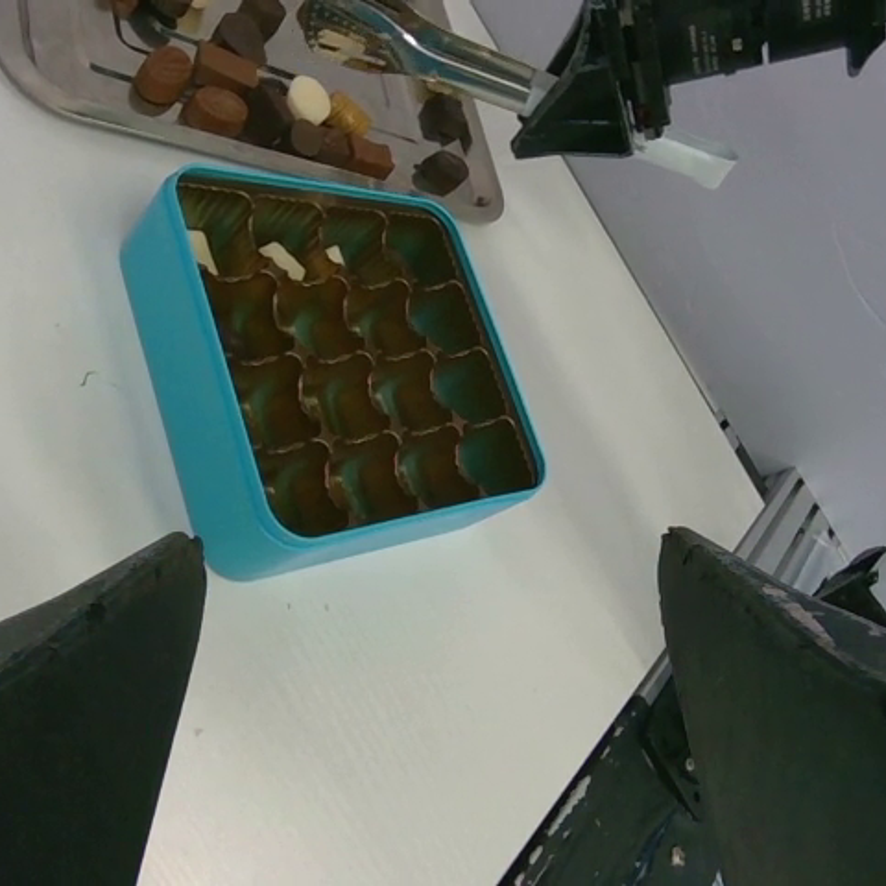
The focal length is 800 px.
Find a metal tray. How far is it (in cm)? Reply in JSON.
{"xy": [71, 50], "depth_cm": 41.0}
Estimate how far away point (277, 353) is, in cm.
37.3
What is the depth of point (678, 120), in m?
0.731
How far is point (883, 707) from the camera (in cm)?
7.3
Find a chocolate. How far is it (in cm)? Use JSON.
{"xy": [216, 109], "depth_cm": 44.1}
